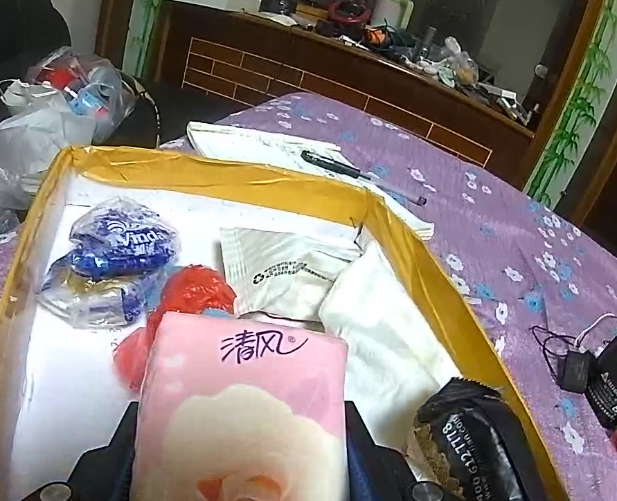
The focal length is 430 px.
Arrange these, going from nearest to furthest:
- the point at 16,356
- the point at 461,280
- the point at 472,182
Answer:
the point at 16,356 → the point at 461,280 → the point at 472,182

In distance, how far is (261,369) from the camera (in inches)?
4.04

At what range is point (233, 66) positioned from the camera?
1219 millimetres

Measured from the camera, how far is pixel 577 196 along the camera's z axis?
4.066ft

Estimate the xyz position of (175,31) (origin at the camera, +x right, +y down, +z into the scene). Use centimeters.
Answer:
(-40.2, -73.4, 122.7)

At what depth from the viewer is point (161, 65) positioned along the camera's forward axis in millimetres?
1298

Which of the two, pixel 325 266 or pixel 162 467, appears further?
pixel 325 266

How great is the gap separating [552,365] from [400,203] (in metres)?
0.222

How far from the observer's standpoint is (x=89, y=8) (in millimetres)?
1360

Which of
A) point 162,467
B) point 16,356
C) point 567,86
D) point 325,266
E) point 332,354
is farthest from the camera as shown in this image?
point 567,86

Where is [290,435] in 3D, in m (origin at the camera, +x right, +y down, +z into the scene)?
(-0.003, 0.042, 0.091)

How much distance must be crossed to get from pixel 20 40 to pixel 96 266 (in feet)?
3.752

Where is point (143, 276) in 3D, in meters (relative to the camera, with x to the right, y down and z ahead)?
(-0.076, 0.011, 0.187)

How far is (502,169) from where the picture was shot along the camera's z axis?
119.9 centimetres

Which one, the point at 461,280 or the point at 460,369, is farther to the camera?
the point at 461,280

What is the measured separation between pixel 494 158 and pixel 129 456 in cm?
130.3

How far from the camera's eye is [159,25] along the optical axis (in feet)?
4.021

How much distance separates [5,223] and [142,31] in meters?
1.066

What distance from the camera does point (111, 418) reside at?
14.6 centimetres

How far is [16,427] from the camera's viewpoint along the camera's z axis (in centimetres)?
12.3

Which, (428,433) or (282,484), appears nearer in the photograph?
(282,484)

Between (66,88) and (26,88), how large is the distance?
0.102 meters

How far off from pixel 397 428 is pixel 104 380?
125 millimetres
